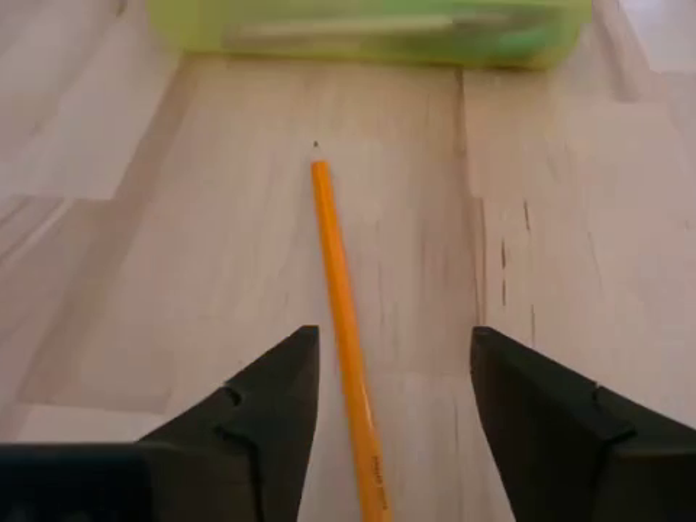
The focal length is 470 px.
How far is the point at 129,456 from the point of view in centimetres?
3.5

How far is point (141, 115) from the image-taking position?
8.33 inches

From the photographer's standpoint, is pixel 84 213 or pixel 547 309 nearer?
pixel 547 309

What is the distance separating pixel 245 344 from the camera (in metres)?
0.15

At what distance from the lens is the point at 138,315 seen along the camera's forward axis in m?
0.15

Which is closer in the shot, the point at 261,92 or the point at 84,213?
the point at 84,213

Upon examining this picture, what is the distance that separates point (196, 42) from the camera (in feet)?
0.75

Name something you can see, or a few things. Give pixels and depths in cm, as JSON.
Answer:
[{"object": "slim pencil", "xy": [342, 334], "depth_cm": 14.7}]

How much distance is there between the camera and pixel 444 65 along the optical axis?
0.23m

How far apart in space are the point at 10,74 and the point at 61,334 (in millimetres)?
156

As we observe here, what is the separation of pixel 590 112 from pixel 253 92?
155 mm

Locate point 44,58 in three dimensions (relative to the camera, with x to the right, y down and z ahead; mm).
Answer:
(-152, -101, 237)

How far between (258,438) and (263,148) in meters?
0.16

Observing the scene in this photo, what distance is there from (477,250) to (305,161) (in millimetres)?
78

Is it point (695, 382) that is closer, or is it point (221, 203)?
point (695, 382)

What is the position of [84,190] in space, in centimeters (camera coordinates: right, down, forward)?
(-10.3, -2.8, 18.6)

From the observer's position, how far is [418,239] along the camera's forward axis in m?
0.17

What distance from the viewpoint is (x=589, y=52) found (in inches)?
9.33
